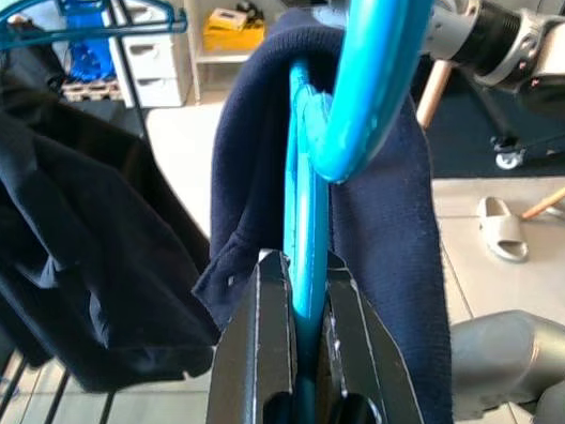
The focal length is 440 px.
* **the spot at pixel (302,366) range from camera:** 7.7 cm
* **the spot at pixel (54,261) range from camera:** 44.5 cm
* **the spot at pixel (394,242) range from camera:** 12.5 cm
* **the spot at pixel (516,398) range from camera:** 42.0 cm
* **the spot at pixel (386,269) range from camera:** 12.2 cm
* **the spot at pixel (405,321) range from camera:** 11.3 cm
